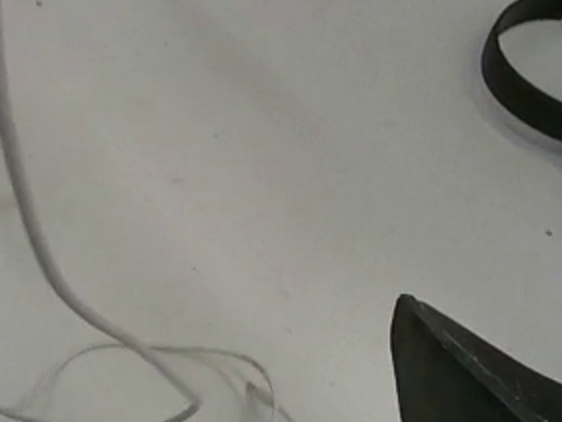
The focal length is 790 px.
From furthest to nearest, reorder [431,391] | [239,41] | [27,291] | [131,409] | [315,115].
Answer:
1. [239,41]
2. [315,115]
3. [27,291]
4. [131,409]
5. [431,391]

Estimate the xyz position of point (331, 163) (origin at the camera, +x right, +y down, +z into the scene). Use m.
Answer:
(0.032, -0.031, 0.521)

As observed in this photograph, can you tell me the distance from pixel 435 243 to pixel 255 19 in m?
0.226

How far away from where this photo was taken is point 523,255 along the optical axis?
493 mm

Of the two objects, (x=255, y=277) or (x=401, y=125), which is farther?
(x=401, y=125)

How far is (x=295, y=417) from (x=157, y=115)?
0.228 metres

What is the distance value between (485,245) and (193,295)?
18.4 cm

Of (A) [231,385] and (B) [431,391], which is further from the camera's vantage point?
(A) [231,385]

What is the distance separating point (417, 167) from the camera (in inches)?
20.71

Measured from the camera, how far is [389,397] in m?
0.430

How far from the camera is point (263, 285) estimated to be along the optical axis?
0.463 m

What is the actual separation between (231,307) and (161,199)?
8.8 cm

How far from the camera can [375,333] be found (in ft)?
1.482

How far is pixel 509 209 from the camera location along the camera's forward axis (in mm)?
512

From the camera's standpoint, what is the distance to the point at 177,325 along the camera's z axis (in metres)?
0.442

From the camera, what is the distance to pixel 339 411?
0.422 metres

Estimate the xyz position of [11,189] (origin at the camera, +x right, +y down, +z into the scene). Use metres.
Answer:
(-0.171, -0.014, 0.486)
